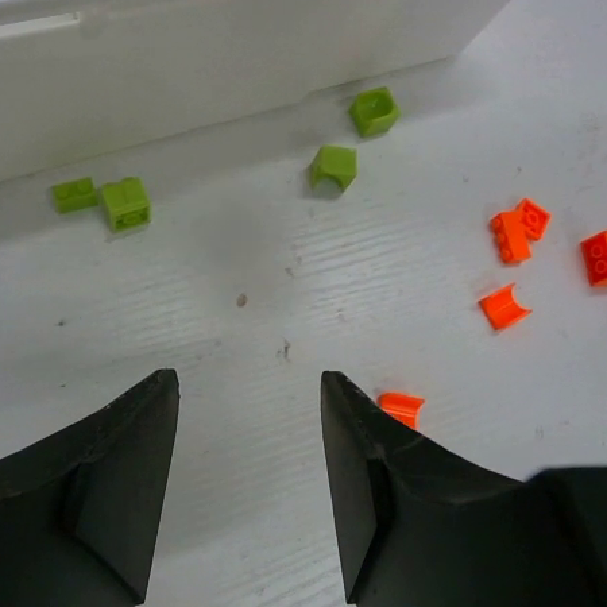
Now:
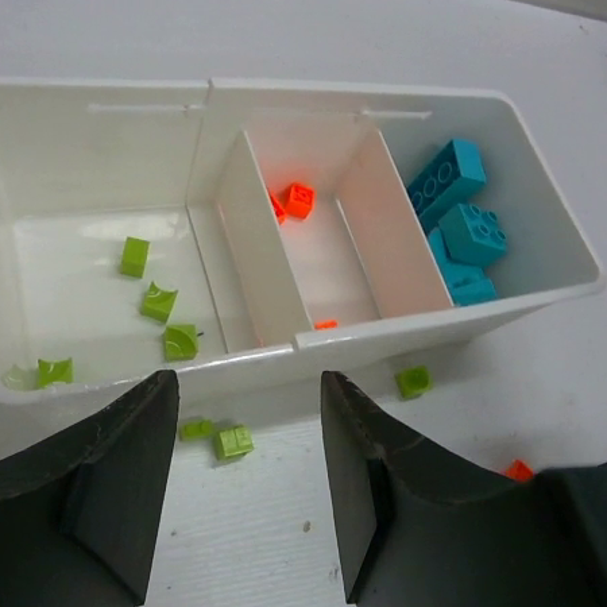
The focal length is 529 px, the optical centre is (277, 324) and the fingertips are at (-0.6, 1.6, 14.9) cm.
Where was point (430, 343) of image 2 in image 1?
[394, 63]
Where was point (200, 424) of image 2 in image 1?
[76, 183]
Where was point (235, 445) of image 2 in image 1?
[127, 204]
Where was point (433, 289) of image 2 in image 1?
out of view
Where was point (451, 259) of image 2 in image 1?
out of view
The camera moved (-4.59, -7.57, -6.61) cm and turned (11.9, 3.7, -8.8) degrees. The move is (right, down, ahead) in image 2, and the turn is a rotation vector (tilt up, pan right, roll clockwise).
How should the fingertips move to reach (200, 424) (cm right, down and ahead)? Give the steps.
Same point in image 1: (76, 183)
Lens distortion: small
With the camera's turn undone = (76, 183) rotated by (-11.9, -3.7, 8.8) degrees = (60, 263)
Parallax in y = 263 − 424 = -161 px
Pixels from centre = 263 − 324 = -61 px
Depth = (focal length × move down − pixels from centre × move ahead) / parallax = (529 × (-7.57) − (-61) × (-6.61)) / (-161) = (-4004.53 − 403.21) / (-161) = -4407.74 / (-161) = 27.4 cm
Right of the camera = (x − centre x) × depth / focal length = (200 − 277) × 27.4 / 529 = -4.0 cm
Down from the camera = (y − centre y) × depth / focal length = (424 − 324) × 27.4 / 529 = 5.2 cm
Offset = (right, down, depth) − fingertips = (-4.0, 5.2, 27.4) − (-0.6, 1.6, 14.9) = (-3.4, 3.6, 12.5) cm
Would the fingertips close on that exact spot? no
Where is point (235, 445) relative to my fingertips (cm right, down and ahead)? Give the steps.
Same point in image 1: (127, 204)
Lens distortion: small
With the camera's turn undone = (127, 204) rotated by (-11.9, -3.7, 8.8) degrees = (106, 291)
Parallax in y = 291 − 445 = -154 px
Pixels from centre = 291 − 324 = -33 px
Depth = (focal length × move down − pixels from centre × move ahead) / parallax = (529 × (-7.57) − (-33) × (-6.61)) / (-154) = (-4004.53 − 218.13) / (-154) = -4222.66 / (-154) = 27.4 cm
Right of the camera = (x − centre x) × depth / focal length = (235 − 277) × 27.4 / 529 = -2.2 cm
Down from the camera = (y − centre y) × depth / focal length = (445 − 324) × 27.4 / 529 = 6.3 cm
Offset = (right, down, depth) − fingertips = (-2.2, 6.3, 27.4) − (-0.6, 1.6, 14.9) = (-1.6, 4.7, 12.5) cm
Would the fingertips close on that exact spot? no
